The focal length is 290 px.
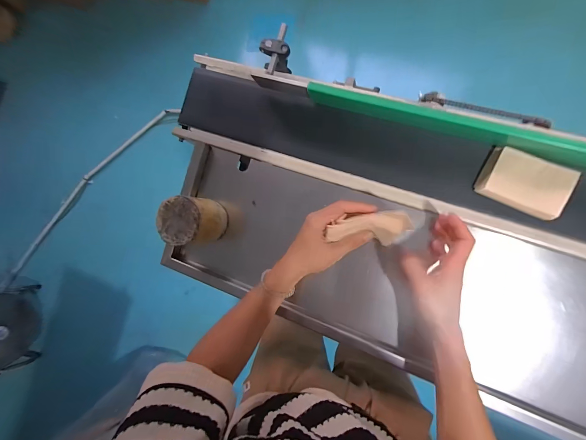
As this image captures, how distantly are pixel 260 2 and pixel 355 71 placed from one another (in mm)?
612

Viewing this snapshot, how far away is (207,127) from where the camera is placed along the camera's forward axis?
556 millimetres

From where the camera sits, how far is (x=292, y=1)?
149.4 cm

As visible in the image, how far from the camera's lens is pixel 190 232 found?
0.460 metres

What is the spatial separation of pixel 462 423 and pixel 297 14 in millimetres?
1782

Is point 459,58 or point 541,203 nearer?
point 541,203

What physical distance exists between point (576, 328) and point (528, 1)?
1009mm

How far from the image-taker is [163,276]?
1639 mm

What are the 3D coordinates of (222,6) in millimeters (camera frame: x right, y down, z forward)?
(-369, -1116, 1517)

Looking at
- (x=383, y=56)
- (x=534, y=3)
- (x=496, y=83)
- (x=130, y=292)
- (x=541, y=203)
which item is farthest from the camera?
(x=130, y=292)

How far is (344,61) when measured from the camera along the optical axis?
5.027ft

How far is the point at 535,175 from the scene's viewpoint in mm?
413

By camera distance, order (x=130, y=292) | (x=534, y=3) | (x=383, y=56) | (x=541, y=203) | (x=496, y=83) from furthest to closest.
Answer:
(x=130, y=292)
(x=383, y=56)
(x=496, y=83)
(x=534, y=3)
(x=541, y=203)

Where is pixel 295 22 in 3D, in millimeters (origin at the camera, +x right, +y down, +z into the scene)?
(15, -1053, 1549)

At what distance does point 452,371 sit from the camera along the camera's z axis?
0.352 m

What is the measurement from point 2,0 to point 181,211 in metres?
1.970

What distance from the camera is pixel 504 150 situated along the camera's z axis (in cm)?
42.0

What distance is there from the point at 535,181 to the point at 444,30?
3.397ft

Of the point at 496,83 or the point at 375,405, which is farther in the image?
the point at 496,83

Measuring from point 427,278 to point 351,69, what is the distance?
1.459 metres

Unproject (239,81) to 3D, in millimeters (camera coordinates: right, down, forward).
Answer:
(-97, -253, 531)

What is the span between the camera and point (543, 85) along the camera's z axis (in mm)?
1029

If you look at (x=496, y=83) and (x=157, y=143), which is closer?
(x=496, y=83)
